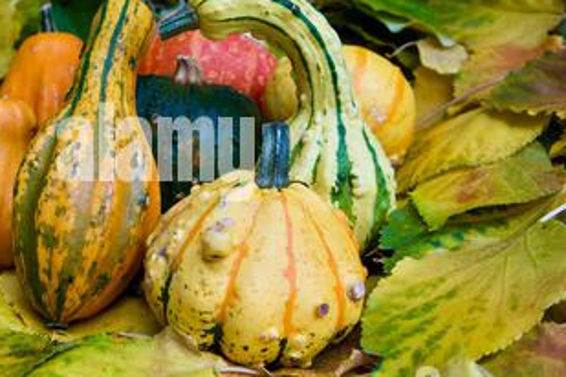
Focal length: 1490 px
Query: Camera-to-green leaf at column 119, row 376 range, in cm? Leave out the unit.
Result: 62.9
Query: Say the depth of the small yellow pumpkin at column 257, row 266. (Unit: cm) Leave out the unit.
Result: 64.4
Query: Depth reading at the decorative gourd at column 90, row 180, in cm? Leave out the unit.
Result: 67.8
